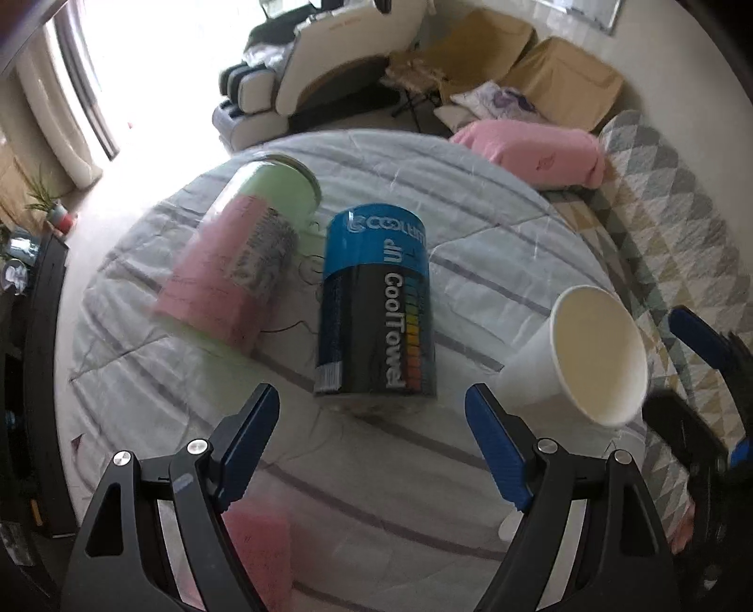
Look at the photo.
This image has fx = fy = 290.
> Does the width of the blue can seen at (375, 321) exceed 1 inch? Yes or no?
yes
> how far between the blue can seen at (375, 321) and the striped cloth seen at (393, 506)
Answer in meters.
About 0.113 meters.
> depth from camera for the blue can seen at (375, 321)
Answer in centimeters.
Maybe 13.0 centimeters.
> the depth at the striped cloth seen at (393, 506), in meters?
About 0.143 meters.
